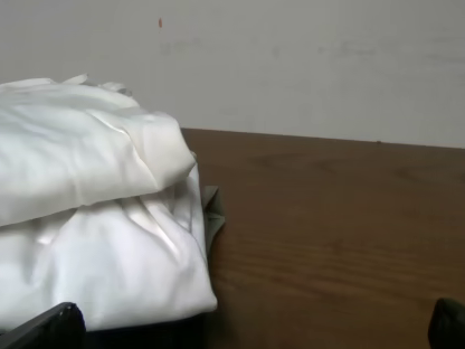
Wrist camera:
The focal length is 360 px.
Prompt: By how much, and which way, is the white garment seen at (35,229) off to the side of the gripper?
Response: 11.1 cm left

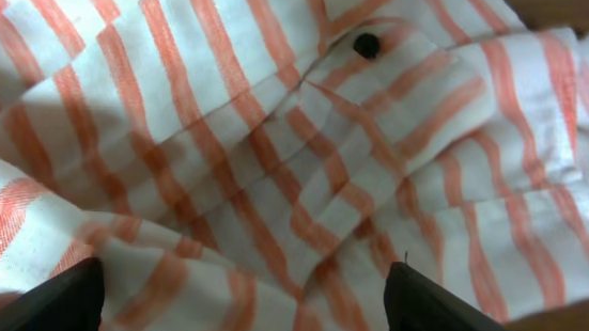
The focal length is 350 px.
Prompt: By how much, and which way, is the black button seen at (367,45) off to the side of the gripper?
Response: 5.9 cm right

